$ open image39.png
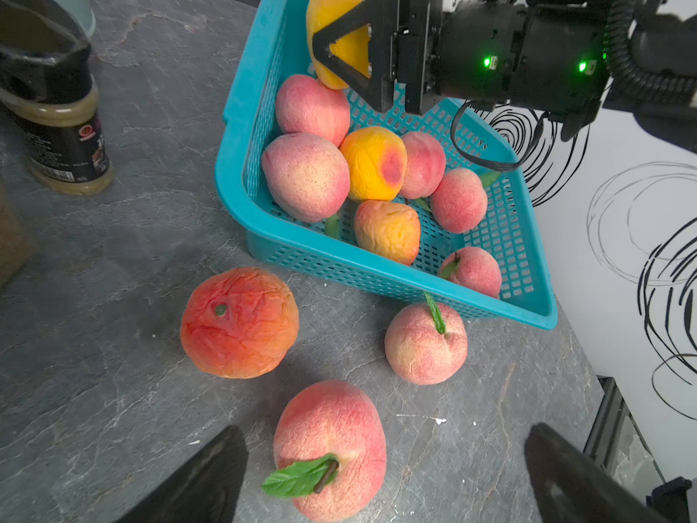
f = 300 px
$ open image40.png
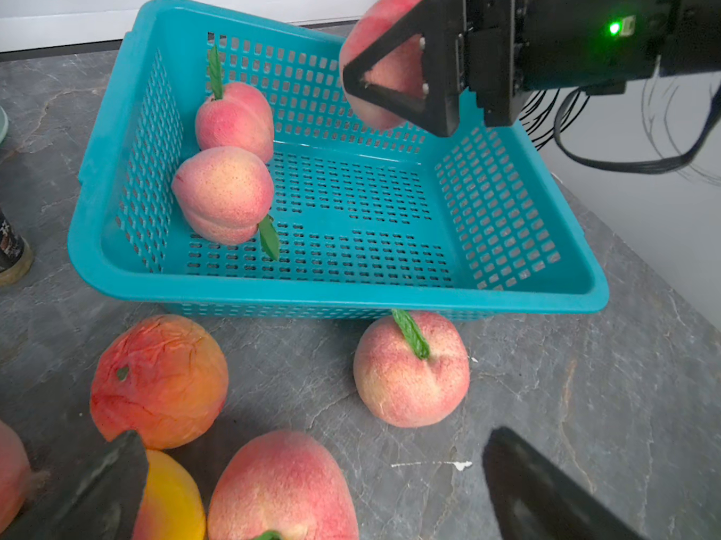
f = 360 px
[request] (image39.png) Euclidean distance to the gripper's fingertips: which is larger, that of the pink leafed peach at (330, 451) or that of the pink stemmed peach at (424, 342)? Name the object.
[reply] the pink stemmed peach
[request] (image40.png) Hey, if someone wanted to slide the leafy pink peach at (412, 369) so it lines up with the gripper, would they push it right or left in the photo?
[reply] left
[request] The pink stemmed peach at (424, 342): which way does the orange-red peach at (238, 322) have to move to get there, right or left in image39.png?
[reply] right
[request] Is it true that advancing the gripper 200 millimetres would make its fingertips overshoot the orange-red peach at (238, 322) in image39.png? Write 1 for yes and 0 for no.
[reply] 1
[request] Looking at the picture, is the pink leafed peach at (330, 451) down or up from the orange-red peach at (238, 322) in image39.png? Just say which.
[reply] down
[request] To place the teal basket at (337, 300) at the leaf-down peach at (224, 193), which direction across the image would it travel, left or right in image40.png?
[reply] left
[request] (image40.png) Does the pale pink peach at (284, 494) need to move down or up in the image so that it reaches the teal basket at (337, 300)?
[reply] up
